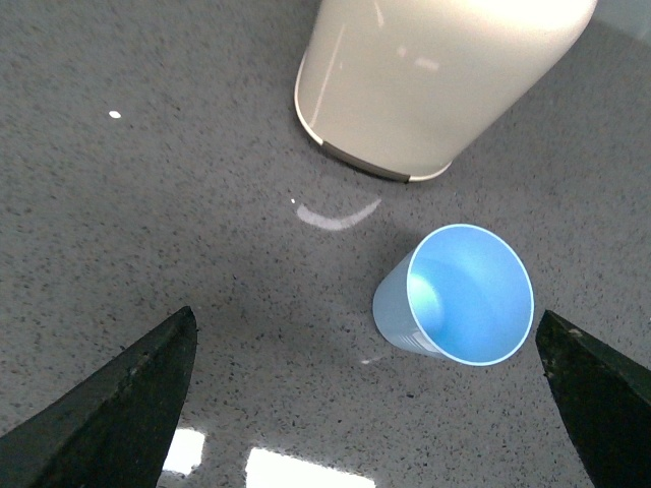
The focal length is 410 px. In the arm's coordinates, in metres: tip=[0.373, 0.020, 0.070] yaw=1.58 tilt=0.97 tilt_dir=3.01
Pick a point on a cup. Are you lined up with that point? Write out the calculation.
Cup: at (455, 300)
Spot straight below the gripper: (276, 395)
Error right in the picture ≈ 0.118 m
Error up in the picture ≈ 0.065 m
Picture right, in the arm's axes = (cos(yaw), sin(yaw)) = (cos(1.58), sin(1.58)) = (-0.009, 1.000)
Picture up, in the arm's axes = (-sin(yaw), cos(yaw)) = (-1.000, -0.009)
Move = error right × picture right + error up × picture up = 0.118 × (-0.009, 1.000) + 0.065 × (-1.000, -0.009) = (-0.066, 0.117) m
Target = tip + move = (0.373, 0.020) + (-0.066, 0.117) = (0.307, 0.137) m
Distance to move = √((-0.066)² + 0.117²) = 0.134 m
Lined up (within 0.02 m)? 0.134 ≥ 0.02, so no
